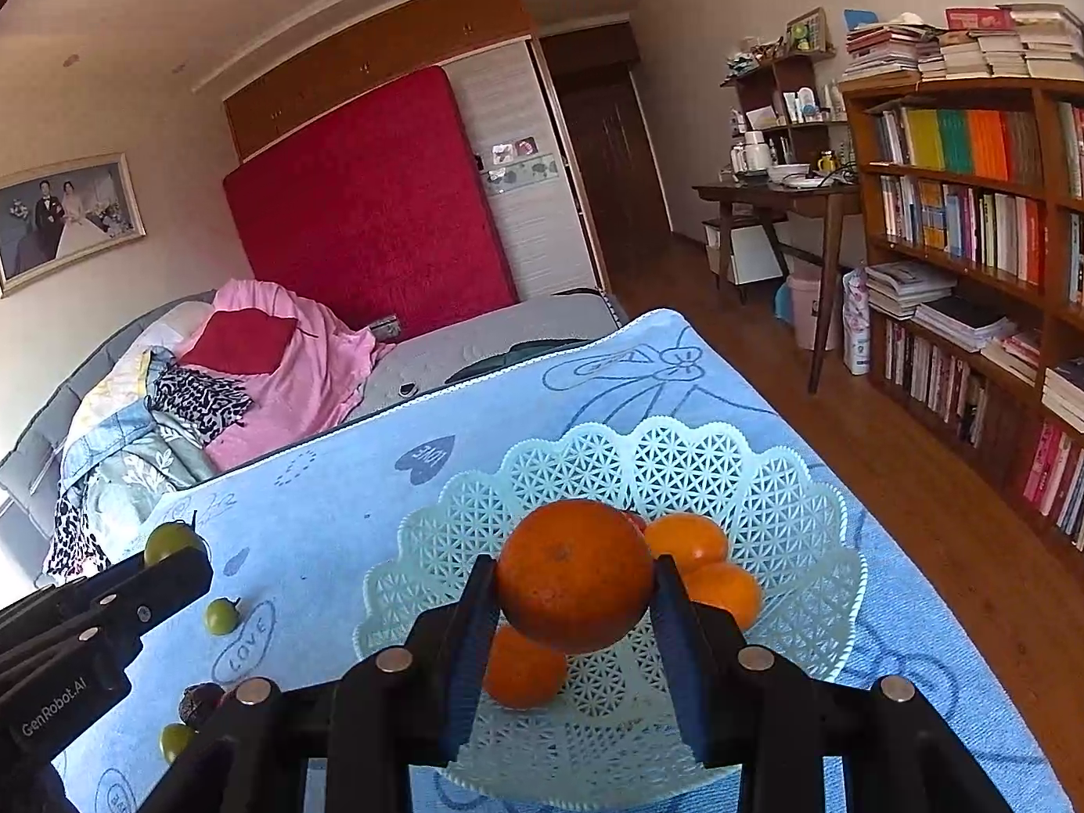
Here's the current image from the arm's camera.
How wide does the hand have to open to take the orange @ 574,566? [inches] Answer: roughly 1.4 inches
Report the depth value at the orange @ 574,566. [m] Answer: roughly 0.103 metres
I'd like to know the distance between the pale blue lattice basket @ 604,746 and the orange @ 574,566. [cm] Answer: roughly 10.9 centimetres
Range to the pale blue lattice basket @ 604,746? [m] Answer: roughly 0.163 metres
